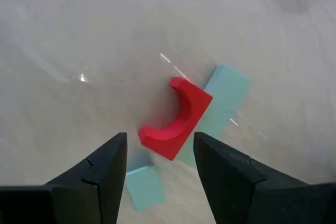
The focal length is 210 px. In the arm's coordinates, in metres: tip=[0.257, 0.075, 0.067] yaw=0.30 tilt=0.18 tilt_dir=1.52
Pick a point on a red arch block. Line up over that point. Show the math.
Red arch block: at (177, 121)
Where the gripper would land: (152, 111)
Error right in the image ~ 0.022 m
Error up in the image ~ -0.007 m
Image right, in the arm's axes = (cos(yaw), sin(yaw)) = (cos(0.30), sin(0.30)) = (0.955, 0.296)
Image up, in the arm's axes = (-sin(yaw), cos(yaw)) = (-0.296, 0.955)
Move = error right * image right + error up * image up = 0.022 * (0.955, 0.296) + (-0.007) * (-0.296, 0.955) = (0.023, 0.000) m
Goal = tip + move = (0.257, 0.075) + (0.023, 0.000) = (0.280, 0.075) m
Length of the move = sqrt(0.023**2 + 0.000**2) = 0.023 m
Lined up already (within 0.02 m)? 0.023 >= 0.02, so no
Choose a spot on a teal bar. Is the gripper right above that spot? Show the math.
Teal bar: at (224, 89)
Where the gripper would land: (152, 111)
Error right in the image ~ 0.065 m
Error up in the image ~ 0.020 m
Image right, in the arm's axes = (cos(yaw), sin(yaw)) = (cos(0.30), sin(0.30)) = (0.955, 0.296)
Image up, in the arm's axes = (-sin(yaw), cos(yaw)) = (-0.296, 0.955)
Move = error right * image right + error up * image up = 0.065 * (0.955, 0.296) + 0.020 * (-0.296, 0.955) = (0.056, 0.038) m
Goal = tip + move = (0.257, 0.075) + (0.056, 0.038) = (0.313, 0.113) m
Length of the move = sqrt(0.056**2 + 0.038**2) = 0.068 m
Lined up (within 0.02 m)? 0.068 >= 0.02, so no
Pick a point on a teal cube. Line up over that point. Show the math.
Teal cube: at (144, 187)
Where the gripper would land: (152, 111)
Error right in the image ~ -0.009 m
Error up in the image ~ -0.065 m
Image right, in the arm's axes = (cos(yaw), sin(yaw)) = (cos(0.30), sin(0.30)) = (0.955, 0.296)
Image up, in the arm's axes = (-sin(yaw), cos(yaw)) = (-0.296, 0.955)
Move = error right * image right + error up * image up = -0.009 * (0.955, 0.296) + (-0.065) * (-0.296, 0.955) = (0.011, -0.065) m
Goal = tip + move = (0.257, 0.075) + (0.011, -0.065) = (0.268, 0.010) m
Length of the move = sqrt(0.011**2 + (-0.065)**2) = 0.066 m
Lined up already (within 0.02 m)? 0.066 >= 0.02, so no
